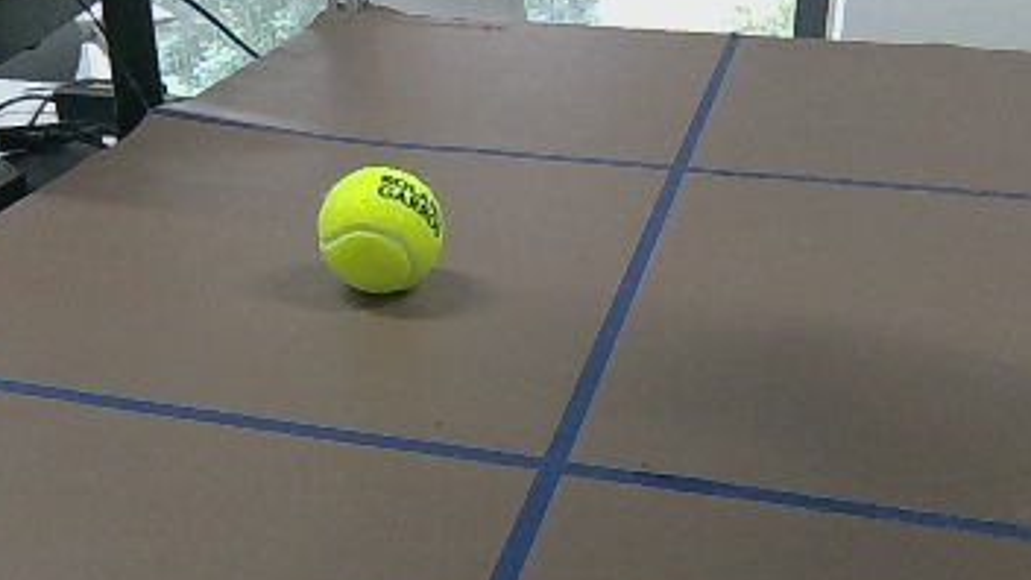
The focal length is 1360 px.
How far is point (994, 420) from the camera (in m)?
0.619
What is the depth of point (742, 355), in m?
0.676
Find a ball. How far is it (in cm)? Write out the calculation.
Pixel: (382, 224)
Opposite edges: (370, 168), (390, 290)
Apparent size = sqrt((390 - 370)**2 + (290 - 168)**2) = 124 px
Physical size ~ 6.6 cm
Depth = focal length * physical size / apparent size = 1360 * 6.6 / 124 = 72.4 cm
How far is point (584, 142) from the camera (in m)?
0.985
